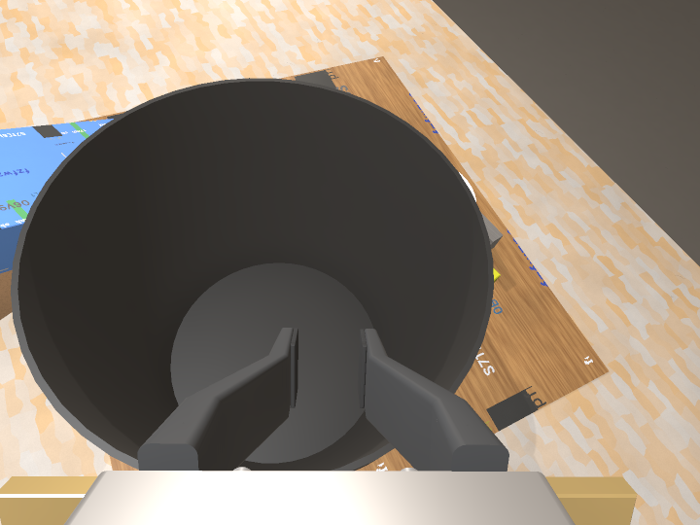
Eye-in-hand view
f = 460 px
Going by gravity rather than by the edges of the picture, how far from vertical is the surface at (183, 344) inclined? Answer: around 90°
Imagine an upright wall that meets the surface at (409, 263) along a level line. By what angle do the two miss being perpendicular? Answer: around 83°
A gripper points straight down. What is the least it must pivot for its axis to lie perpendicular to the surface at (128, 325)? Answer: around 80°
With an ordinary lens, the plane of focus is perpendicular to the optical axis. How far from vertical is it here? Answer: around 60°
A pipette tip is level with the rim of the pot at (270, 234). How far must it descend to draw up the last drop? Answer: around 7 in
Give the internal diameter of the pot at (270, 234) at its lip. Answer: around 8 in
